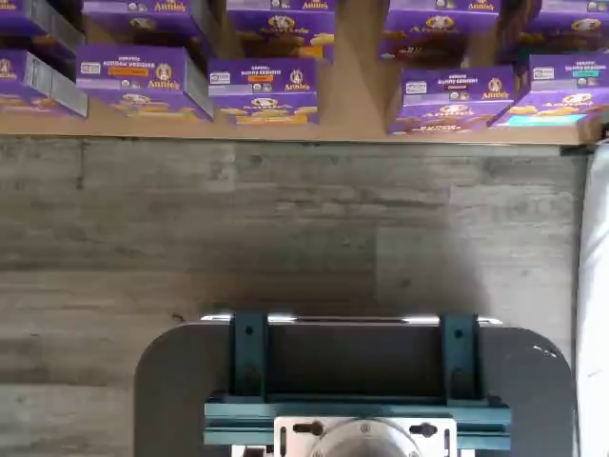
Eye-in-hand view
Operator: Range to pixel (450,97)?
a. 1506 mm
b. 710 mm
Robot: b
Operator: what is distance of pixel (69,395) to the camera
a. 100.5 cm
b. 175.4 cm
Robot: a
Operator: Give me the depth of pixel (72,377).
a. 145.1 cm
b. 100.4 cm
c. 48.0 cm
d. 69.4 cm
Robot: b
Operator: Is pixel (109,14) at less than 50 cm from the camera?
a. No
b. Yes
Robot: a
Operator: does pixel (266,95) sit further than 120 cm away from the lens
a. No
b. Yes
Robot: a
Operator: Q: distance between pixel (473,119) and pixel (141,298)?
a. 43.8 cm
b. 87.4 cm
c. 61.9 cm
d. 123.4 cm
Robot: c
